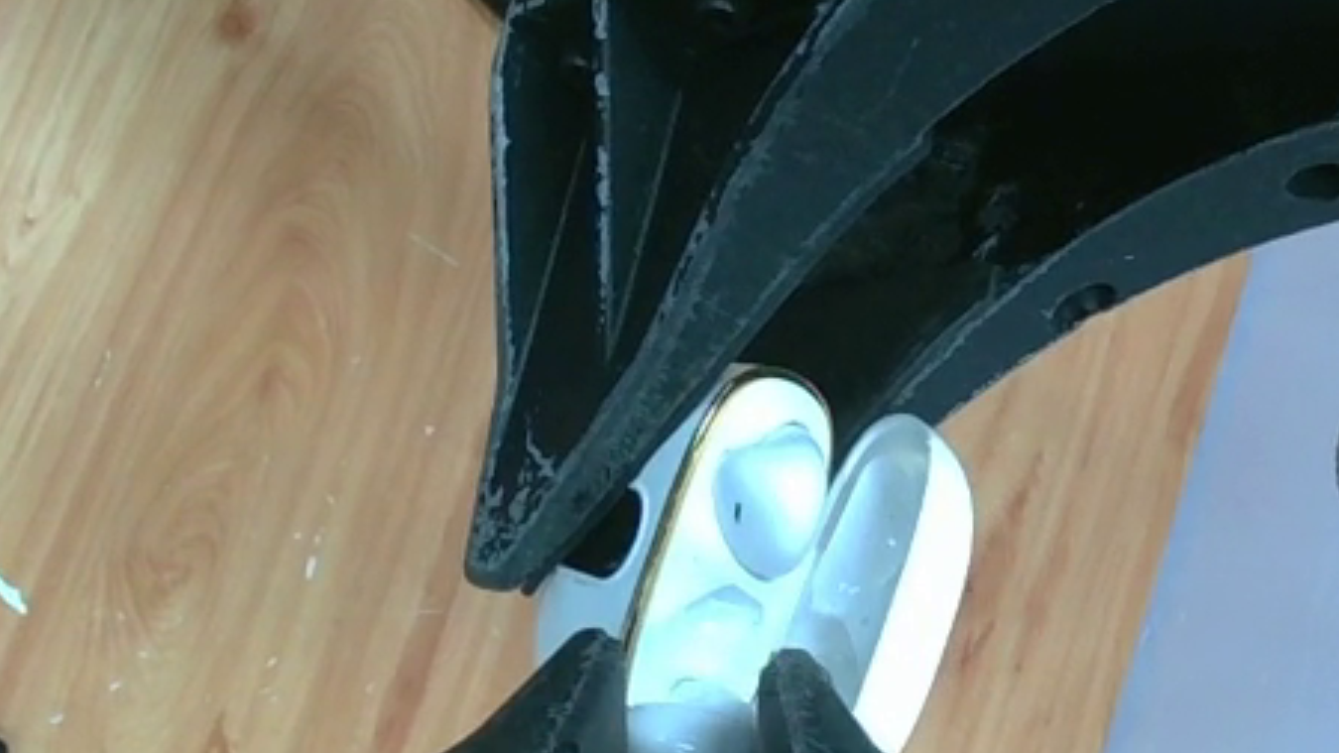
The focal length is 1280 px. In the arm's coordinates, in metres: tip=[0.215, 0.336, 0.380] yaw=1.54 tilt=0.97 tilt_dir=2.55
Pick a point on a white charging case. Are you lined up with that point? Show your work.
White charging case: at (792, 552)
Going straight down, the gripper lands at: (78, 485)
Error right in the picture ≈ 0.016 m
Error up in the picture ≈ 0.012 m (measured in the arm's xy plane; from this camera angle, the point appears below the landing spot)
Picture right, in the arm's axes = (cos(yaw), sin(yaw)) = (cos(1.54), sin(1.54)) = (0.031, 1.000)
Picture up, in the arm's axes = (-sin(yaw), cos(yaw)) = (-1.000, 0.031)
Move = error right × picture right + error up × picture up = 0.016 × (0.031, 1.000) + 0.012 × (-1.000, 0.031) = (-0.012, 0.016) m
Target = tip + move = (0.215, 0.336) + (-0.012, 0.016) = (0.203, 0.352) m
Length of the move = √((-0.012)² + 0.016²) = 0.02000 m
Lined up (within 0.02 m)? 0.02000 ≥ 0.02, so no
